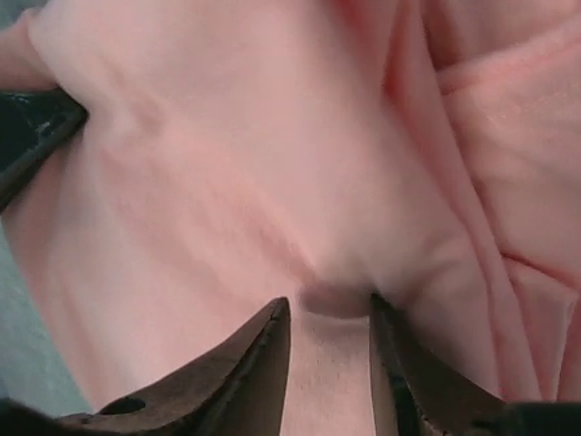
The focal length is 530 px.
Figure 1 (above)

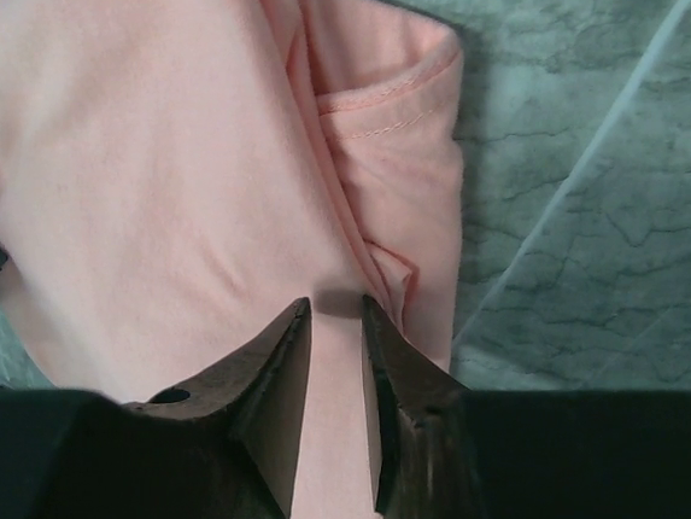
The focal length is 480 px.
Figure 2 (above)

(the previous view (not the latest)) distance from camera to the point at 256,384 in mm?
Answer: Roughly 95 mm.
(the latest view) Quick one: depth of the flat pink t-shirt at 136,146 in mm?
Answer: 159 mm.
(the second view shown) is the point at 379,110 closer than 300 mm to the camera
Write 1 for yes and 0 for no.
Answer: 1
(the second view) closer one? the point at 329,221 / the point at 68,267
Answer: Closer: the point at 329,221
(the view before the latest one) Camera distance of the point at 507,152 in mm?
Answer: The depth is 106 mm.
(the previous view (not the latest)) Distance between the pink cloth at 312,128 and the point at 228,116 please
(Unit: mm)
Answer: Looks like 30 mm.
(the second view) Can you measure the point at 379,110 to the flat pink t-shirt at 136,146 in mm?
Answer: My estimate is 92 mm.
